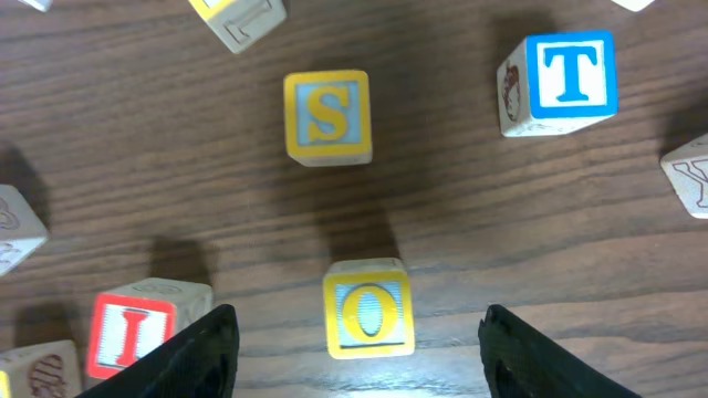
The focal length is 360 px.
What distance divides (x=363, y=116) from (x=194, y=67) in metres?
0.088

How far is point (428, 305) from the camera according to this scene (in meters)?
0.152

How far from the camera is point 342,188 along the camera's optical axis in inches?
6.12

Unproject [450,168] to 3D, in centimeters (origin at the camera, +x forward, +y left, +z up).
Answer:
(15.3, -4.0, 1.3)

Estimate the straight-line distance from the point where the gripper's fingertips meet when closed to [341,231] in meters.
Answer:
0.063

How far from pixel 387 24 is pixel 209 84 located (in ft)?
0.273

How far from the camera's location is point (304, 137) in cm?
12.7

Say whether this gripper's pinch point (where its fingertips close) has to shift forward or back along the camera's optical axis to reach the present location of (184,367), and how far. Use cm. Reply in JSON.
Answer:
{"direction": "back", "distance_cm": 2.3}

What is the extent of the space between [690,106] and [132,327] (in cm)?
23.7

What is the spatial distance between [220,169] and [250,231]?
0.030m

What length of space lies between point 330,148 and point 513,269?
0.092 meters

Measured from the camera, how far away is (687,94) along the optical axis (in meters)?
0.150

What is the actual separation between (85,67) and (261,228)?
0.110 m

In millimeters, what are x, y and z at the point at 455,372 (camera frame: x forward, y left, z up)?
(151, -42, -73)

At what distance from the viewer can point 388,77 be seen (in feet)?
0.511

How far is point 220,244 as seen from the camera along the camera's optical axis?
6.19 inches

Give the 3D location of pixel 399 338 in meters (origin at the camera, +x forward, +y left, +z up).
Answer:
(0.123, -0.015, -0.048)

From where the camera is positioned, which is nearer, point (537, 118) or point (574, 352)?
point (537, 118)

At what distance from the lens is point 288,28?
15.9 centimetres

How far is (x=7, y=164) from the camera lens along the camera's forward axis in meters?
0.163

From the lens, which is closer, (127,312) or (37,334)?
(127,312)

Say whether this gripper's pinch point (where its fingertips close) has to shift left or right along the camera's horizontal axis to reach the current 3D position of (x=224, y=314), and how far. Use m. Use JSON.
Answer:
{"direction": "left", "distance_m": 0.032}

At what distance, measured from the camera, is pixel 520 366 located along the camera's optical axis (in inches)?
2.65

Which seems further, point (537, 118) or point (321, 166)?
point (321, 166)

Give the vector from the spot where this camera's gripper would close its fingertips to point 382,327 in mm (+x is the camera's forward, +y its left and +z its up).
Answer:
(28, -10, -10)
